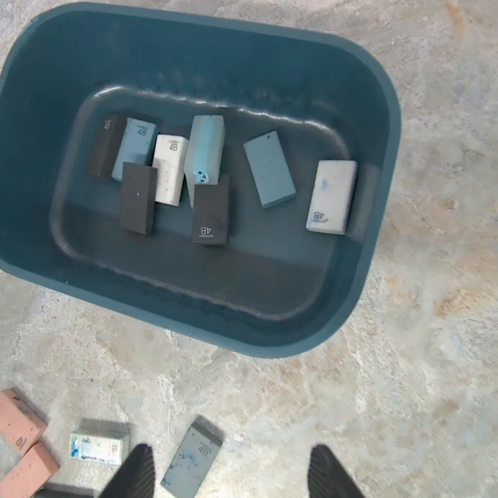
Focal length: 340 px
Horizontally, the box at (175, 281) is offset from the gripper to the left.
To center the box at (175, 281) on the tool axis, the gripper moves 4.5 cm to the left and 3.1 cm down.
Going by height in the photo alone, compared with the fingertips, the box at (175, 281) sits higher.
